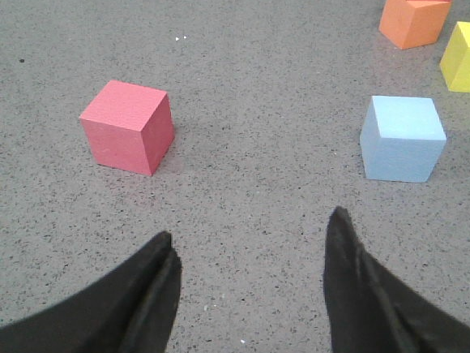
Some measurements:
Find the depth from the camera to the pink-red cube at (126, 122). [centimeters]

35.6 cm.

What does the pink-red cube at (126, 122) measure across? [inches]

3.7 in.

